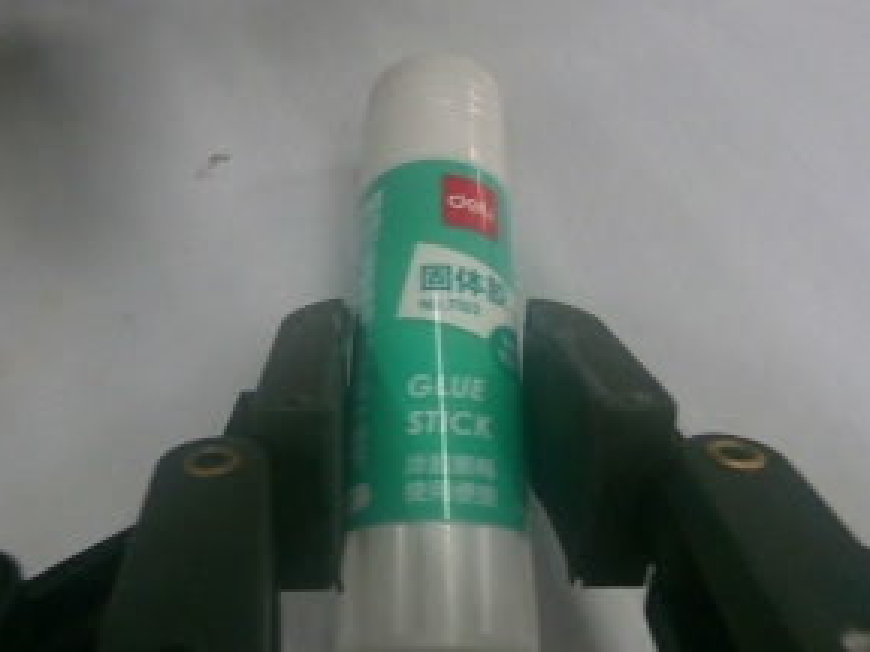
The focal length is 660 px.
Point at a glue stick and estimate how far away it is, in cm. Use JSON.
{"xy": [436, 568], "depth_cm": 7.0}
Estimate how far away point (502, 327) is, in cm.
8.5
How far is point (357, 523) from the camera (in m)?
0.072
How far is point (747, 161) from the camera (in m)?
0.136
